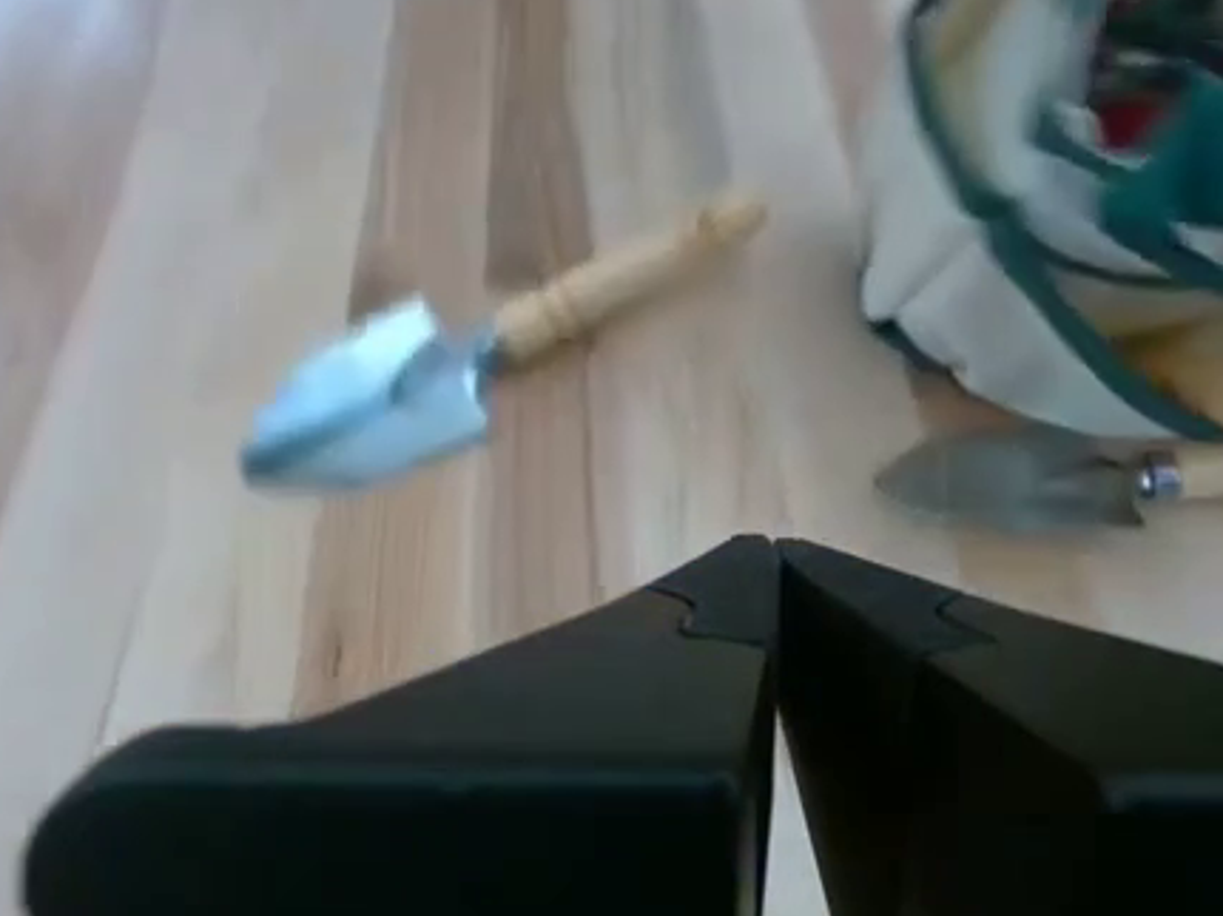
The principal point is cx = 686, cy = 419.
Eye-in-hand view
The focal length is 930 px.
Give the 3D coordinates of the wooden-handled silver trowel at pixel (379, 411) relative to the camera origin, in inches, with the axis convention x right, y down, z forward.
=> (-3.5, -0.1, 10.5)
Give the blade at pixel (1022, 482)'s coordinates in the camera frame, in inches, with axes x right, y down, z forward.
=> (3.8, 0.7, 10.3)
